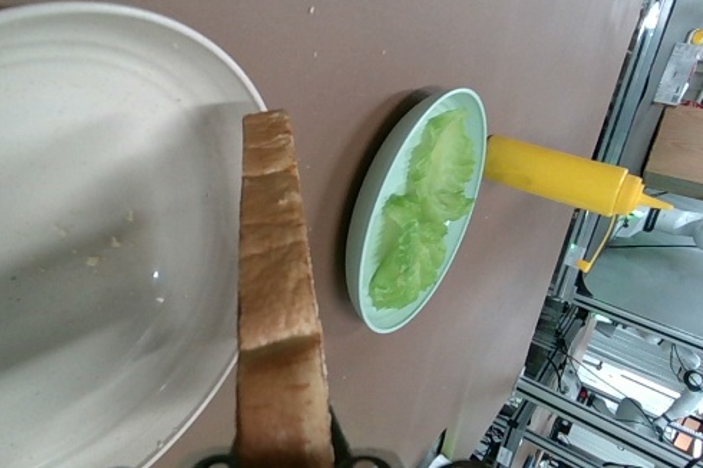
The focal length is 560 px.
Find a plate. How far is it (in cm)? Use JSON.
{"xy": [53, 144], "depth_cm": 18.6}
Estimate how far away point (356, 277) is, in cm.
38.2
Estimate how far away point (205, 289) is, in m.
0.27
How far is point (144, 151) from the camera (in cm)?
21.9
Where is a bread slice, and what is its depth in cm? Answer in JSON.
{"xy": [283, 394], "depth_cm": 11.2}
